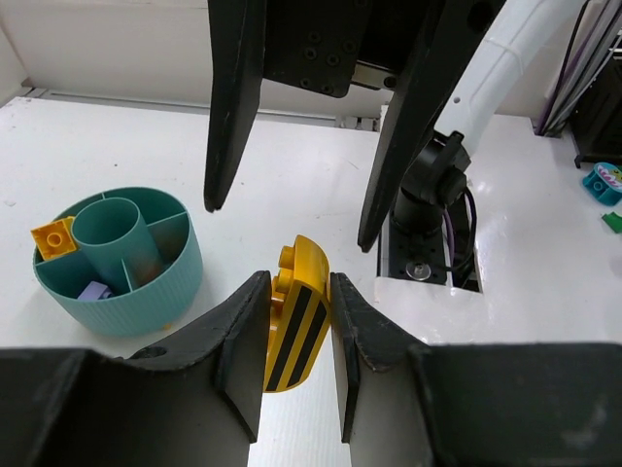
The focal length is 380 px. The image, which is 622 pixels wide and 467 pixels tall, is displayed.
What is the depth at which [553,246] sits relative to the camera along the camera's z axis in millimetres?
514

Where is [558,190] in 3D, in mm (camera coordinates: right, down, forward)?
(382, -76, 588)

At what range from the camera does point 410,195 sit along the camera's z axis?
460mm

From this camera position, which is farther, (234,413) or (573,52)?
(573,52)

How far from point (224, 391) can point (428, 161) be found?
0.38 m

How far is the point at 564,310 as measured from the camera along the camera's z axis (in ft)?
1.47

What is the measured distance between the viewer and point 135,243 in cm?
35.6

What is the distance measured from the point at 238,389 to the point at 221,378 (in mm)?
17

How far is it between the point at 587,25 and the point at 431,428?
0.74 m

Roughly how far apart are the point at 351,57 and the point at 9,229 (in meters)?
0.55

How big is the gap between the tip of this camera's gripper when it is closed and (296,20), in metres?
0.10

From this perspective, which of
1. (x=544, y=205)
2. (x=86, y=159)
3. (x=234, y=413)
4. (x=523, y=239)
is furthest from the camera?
(x=86, y=159)

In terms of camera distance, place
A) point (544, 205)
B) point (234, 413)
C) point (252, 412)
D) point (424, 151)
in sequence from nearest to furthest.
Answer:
point (234, 413)
point (252, 412)
point (424, 151)
point (544, 205)

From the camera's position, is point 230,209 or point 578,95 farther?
point 578,95

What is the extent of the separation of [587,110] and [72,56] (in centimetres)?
94.7

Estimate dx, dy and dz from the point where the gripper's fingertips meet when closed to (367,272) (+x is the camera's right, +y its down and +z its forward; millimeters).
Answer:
(73, 26, 324)

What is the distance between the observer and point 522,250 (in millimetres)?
506

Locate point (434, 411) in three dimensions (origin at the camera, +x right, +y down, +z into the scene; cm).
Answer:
(1.0, 1.4, 3.2)

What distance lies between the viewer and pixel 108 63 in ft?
2.42

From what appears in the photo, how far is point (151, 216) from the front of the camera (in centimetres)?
43.8

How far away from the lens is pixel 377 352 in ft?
0.24

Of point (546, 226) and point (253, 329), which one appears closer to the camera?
point (253, 329)

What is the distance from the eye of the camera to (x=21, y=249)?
0.48 m

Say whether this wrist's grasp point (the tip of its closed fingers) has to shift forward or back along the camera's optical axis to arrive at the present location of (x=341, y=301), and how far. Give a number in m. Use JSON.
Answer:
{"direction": "back", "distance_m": 0.040}

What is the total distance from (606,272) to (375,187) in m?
0.52

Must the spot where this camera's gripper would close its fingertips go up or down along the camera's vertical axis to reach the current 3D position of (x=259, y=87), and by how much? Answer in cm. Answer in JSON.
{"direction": "up", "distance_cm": 7.8}

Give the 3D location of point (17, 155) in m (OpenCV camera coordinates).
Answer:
(-0.476, -0.134, 0.603)
